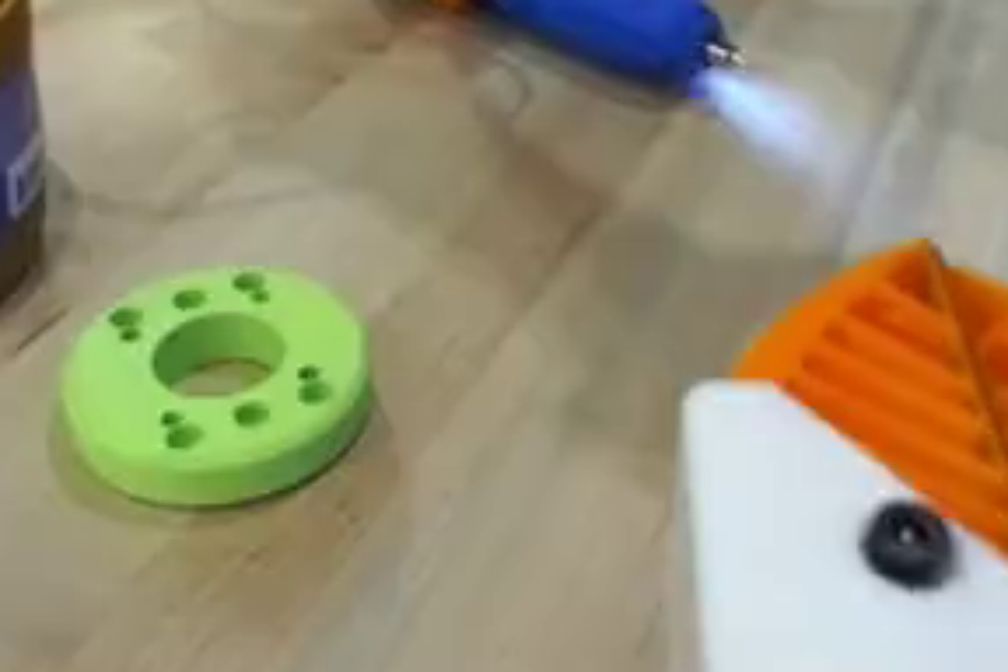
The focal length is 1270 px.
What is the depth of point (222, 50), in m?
0.570
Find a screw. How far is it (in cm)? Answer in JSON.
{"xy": [925, 572], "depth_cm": 10.5}
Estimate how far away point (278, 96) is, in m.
0.541
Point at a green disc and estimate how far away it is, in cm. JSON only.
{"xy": [218, 369], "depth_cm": 40.0}
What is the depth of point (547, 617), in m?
0.339
